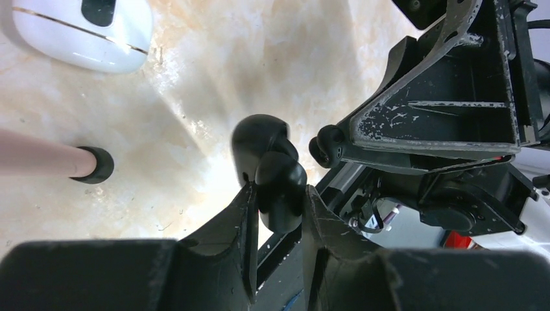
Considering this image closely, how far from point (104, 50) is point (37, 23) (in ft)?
0.080

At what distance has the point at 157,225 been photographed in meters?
0.196

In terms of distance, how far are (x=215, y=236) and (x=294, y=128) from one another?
191 millimetres

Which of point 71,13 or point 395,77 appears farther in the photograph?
point 395,77

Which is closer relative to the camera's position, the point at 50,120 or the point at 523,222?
the point at 50,120

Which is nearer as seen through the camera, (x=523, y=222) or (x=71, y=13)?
(x=71, y=13)

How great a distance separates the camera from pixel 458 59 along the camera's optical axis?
153mm

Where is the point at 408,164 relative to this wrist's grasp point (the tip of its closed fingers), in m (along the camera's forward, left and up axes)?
(0.027, -0.081, 0.013)

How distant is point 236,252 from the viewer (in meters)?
0.073

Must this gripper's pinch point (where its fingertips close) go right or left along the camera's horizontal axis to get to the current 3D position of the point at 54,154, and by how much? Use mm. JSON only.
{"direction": "left", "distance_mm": 81}

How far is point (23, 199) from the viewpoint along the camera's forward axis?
14.3cm

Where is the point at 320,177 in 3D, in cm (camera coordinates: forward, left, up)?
(30.9, -4.4, -2.4)

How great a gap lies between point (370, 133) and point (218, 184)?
0.132m

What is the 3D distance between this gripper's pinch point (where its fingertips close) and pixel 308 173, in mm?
146

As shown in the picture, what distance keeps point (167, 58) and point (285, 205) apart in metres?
0.119

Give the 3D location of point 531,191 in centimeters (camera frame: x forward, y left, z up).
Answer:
(27.4, -24.9, -3.6)

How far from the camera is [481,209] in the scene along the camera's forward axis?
270mm

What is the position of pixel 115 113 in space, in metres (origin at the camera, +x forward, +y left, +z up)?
(0.161, 0.095, 0.024)

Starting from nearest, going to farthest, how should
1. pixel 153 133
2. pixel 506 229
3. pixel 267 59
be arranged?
pixel 153 133, pixel 267 59, pixel 506 229

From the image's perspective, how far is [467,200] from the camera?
27.7 cm

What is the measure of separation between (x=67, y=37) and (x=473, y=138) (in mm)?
201

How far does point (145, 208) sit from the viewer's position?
7.37 inches

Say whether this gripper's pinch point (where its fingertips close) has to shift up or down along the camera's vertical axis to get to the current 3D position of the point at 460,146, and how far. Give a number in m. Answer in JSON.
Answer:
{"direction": "up", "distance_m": 0.024}

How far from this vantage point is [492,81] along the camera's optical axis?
0.143 meters

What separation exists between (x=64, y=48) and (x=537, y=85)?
23.4cm

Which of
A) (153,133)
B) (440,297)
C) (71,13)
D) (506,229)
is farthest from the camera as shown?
(506,229)

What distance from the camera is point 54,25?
0.117 meters
